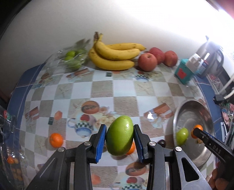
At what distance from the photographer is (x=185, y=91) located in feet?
0.94

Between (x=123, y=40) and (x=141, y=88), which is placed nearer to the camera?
(x=141, y=88)

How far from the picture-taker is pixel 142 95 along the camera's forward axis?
262 mm

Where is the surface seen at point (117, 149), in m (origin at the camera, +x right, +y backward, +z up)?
(-0.001, -0.091, -0.052)

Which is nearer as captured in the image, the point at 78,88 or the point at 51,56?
the point at 78,88

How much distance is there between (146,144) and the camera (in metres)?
0.07

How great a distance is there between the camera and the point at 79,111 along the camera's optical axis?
0.23 m

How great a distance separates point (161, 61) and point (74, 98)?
14.40 inches

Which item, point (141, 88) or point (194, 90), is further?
point (194, 90)

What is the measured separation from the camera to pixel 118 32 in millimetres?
297

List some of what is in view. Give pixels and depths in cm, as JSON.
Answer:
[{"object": "smooth green oval mango", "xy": [119, 136], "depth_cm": 9.4}, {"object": "checkered-cloth bench", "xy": [102, 91], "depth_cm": 26.3}]

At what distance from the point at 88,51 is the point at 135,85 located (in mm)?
241

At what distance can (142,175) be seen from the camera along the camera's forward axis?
6.32 inches

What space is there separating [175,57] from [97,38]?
13.41 inches

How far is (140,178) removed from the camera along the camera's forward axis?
15.7cm

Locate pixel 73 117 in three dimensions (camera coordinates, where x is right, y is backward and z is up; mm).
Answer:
(-124, -222, -39)

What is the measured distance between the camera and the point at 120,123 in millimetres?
103

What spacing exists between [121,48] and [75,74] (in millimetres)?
194
